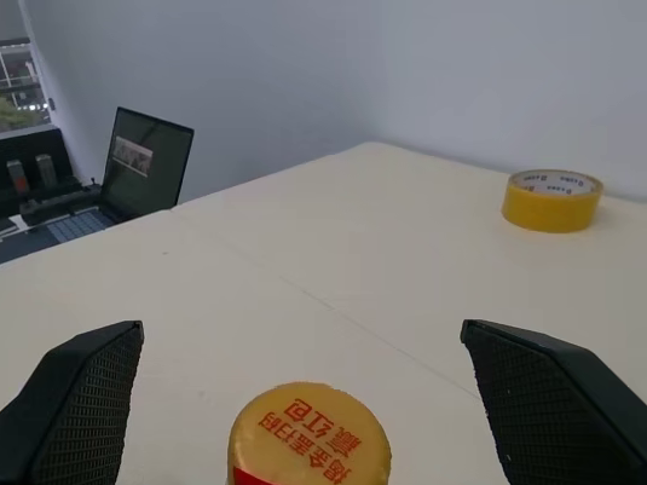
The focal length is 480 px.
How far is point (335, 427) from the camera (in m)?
0.09
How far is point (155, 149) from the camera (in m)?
0.91
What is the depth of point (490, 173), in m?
0.65
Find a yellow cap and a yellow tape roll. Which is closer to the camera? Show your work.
Yellow cap: pixel (310, 456), depth ≈ 8.8 cm
Yellow tape roll: pixel (546, 200), depth ≈ 48.3 cm
Depths: 8.8 < 48.3
Answer: yellow cap
